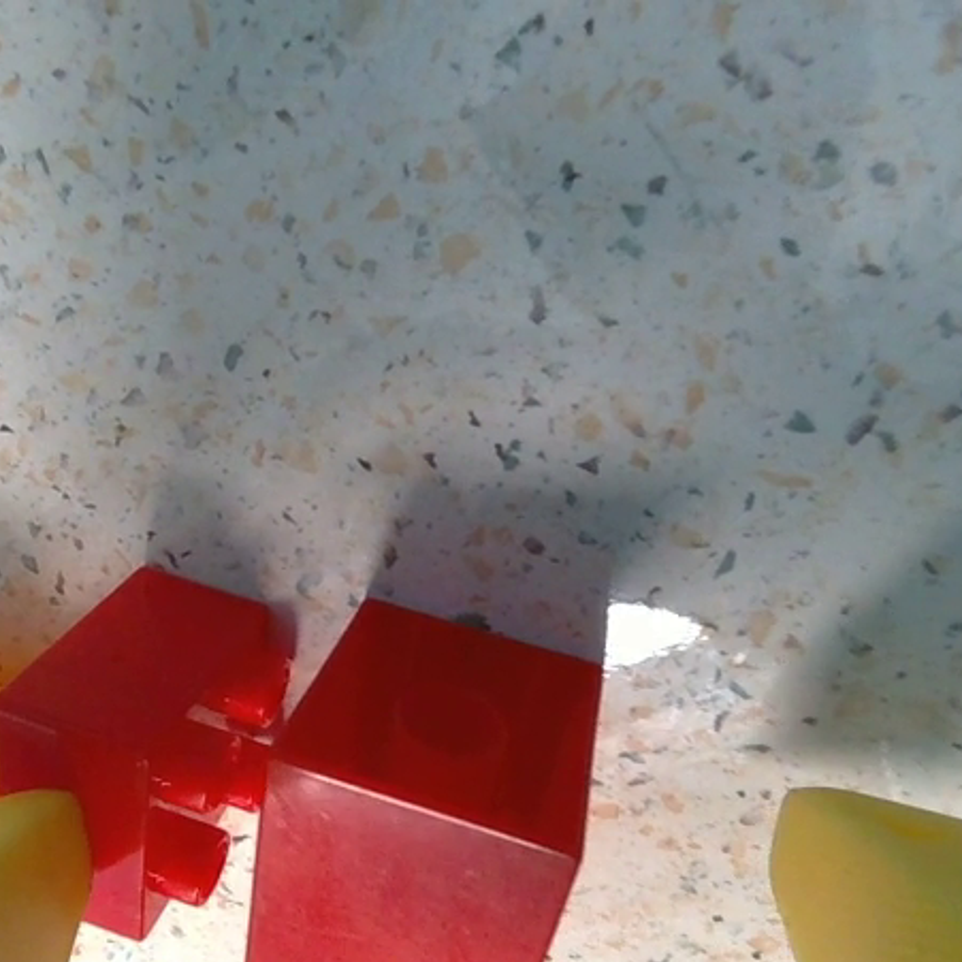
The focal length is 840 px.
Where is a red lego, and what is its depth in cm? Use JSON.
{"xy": [421, 841], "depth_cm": 7.9}
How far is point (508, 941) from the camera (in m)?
0.082
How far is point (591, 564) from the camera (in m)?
0.098
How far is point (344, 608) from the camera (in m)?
0.110
